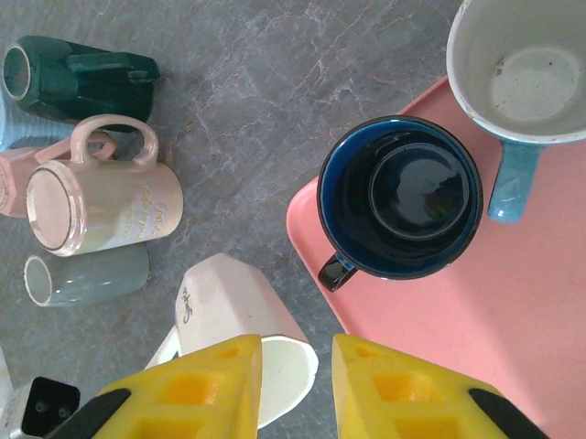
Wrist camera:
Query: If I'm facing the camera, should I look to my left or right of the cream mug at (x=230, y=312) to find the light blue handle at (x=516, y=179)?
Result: Left.
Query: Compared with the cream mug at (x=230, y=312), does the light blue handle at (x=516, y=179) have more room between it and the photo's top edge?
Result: No.
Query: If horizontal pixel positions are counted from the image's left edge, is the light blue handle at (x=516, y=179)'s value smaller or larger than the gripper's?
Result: Larger.
